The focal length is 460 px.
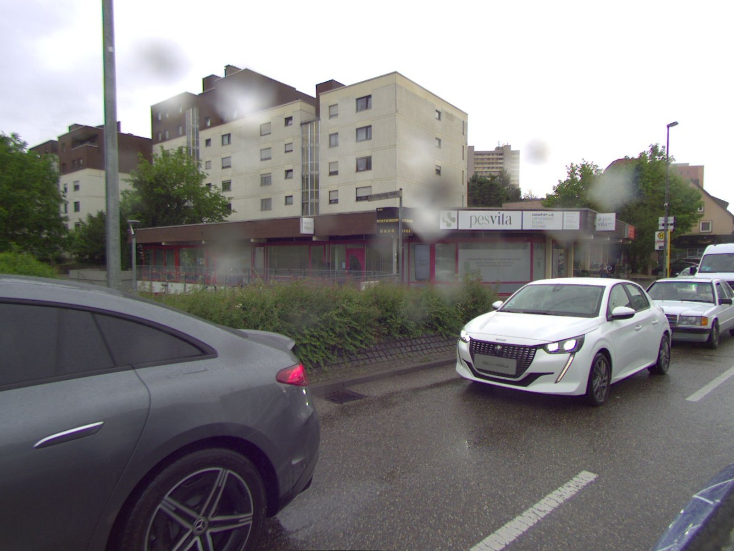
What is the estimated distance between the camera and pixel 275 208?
49.6 meters

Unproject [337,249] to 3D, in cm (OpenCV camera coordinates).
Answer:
(-171, -145, 2612)

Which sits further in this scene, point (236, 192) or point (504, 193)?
point (504, 193)

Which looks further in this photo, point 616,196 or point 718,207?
point 718,207

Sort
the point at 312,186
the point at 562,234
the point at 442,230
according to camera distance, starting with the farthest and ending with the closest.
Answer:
the point at 312,186
the point at 562,234
the point at 442,230

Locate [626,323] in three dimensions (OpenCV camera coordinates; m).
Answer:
(3.25, 0.59, 5.91)

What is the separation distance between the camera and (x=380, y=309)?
7.70 metres

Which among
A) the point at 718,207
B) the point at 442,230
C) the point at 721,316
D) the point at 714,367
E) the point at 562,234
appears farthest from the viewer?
the point at 718,207

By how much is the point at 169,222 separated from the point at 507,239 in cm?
2895

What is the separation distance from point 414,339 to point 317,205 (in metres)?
42.8

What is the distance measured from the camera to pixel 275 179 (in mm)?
49421

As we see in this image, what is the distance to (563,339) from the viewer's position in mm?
5260

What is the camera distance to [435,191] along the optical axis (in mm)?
46578

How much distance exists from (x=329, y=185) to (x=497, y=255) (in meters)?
26.1

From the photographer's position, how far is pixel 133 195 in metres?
37.7

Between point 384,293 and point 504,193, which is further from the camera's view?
point 504,193

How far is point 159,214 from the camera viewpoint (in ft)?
124

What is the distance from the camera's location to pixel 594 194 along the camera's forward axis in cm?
4262

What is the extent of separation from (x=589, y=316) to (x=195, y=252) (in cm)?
3430

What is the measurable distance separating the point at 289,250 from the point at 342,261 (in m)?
3.58

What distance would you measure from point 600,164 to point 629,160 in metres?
8.79

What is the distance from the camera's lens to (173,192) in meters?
37.9

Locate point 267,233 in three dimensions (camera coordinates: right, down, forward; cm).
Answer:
(-590, -237, 2656)
